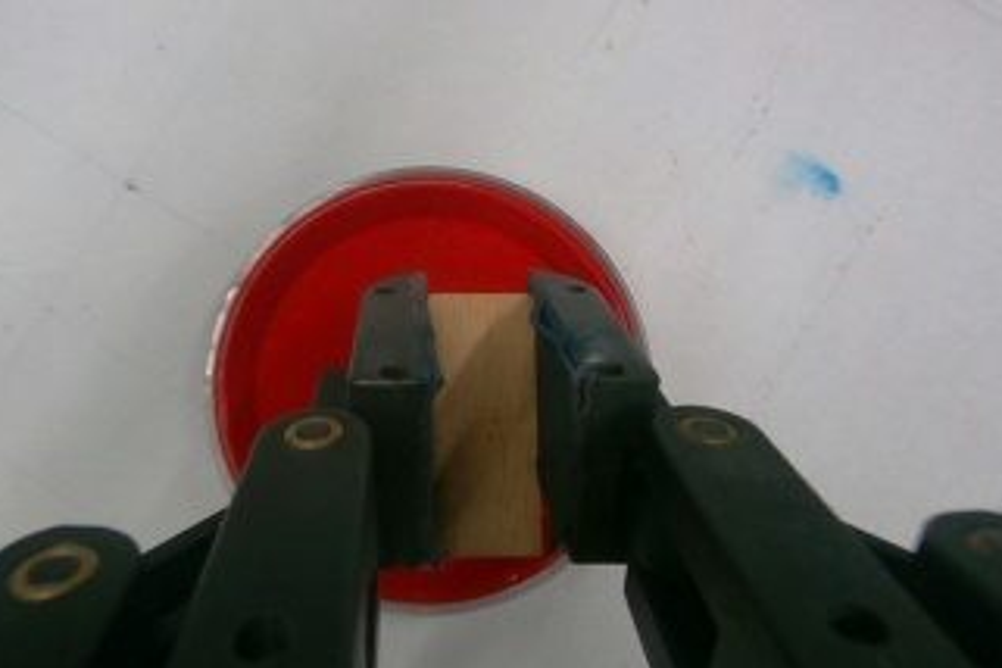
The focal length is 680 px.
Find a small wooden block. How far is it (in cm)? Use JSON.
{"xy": [488, 429], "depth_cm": 9.2}
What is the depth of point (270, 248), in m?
0.121
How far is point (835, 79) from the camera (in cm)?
13.5
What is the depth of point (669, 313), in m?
0.134
